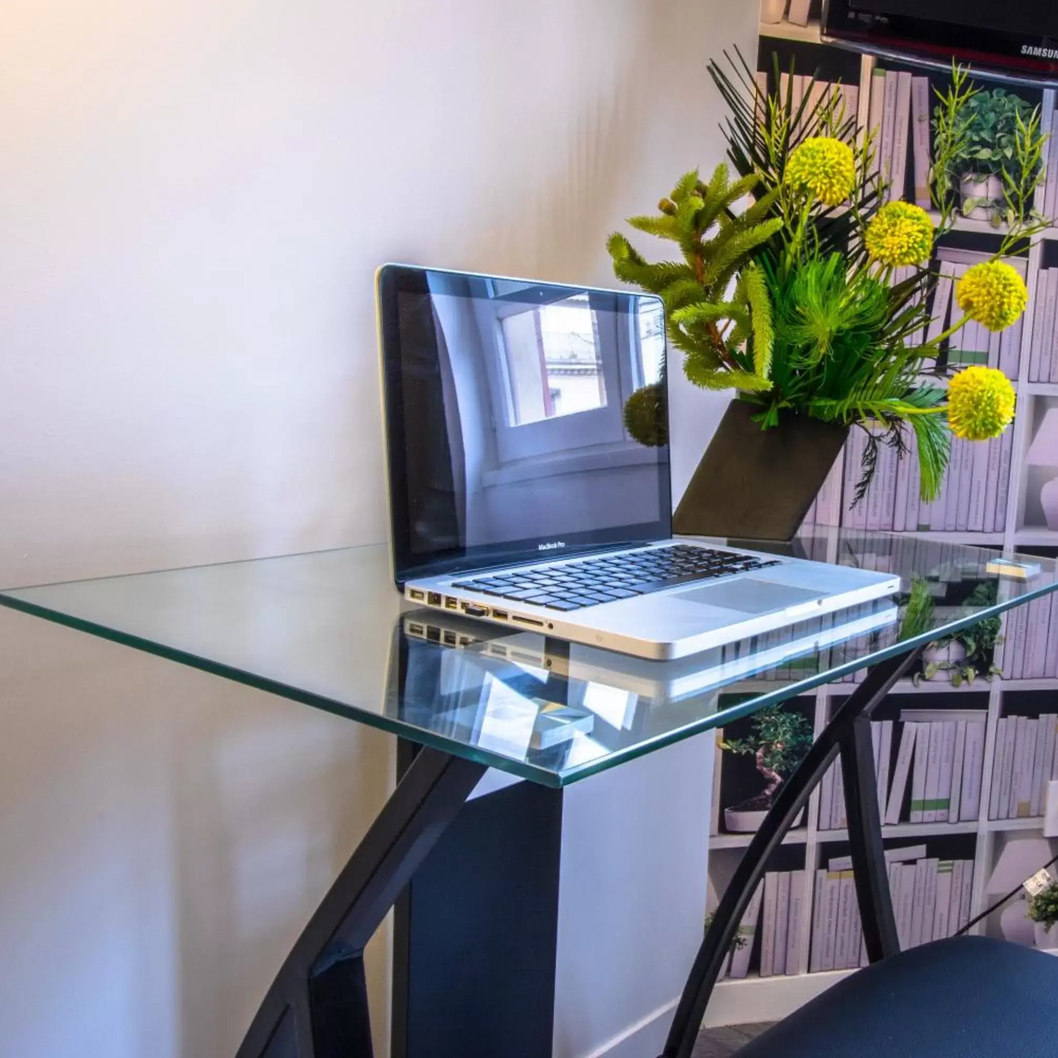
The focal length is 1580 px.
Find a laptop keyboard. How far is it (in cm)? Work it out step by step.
Location: (616, 576)
Edges: (454, 585), (778, 560)
Size in pixels = sqrt((778 - 454)^2 + (585 - 560)^2) = 325 px
True size ≈ 22.6 cm
Depth = focal length * true size / size in pixels = 1580 * 22.6 / 325 = 109.9 cm
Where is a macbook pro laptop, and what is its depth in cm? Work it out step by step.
Location: (559, 475)
Edges: (378, 308), (745, 636)
Size in pixels = sqrt((745 - 378)^2 + (636 - 308)^2) = 492 px
True size ≈ 35.1 cm
Depth = focal length * true size / size in pixels = 1580 * 35.1 / 492 = 112.7 cm
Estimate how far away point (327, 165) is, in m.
1.20
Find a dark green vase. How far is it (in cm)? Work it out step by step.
Location: (757, 476)
Edges: (675, 530), (846, 427)
Size in pixels = sqrt((846 - 675)^2 + (530 - 427)^2) = 200 px
True size ≈ 17.3 cm
Depth = focal length * true size / size in pixels = 1580 * 17.3 / 200 = 136.7 cm
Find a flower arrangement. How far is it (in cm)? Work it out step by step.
Location: (833, 276)
Edges: (691, 172), (1005, 426)
Size in pixels = sqrt((1005 - 691)^2 + (426 - 172)^2) = 404 px
True size ≈ 33.8 cm
Depth = focal length * true size / size in pixels = 1580 * 33.8 / 404 = 132.2 cm
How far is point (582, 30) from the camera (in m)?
1.42
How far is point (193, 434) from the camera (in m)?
1.15
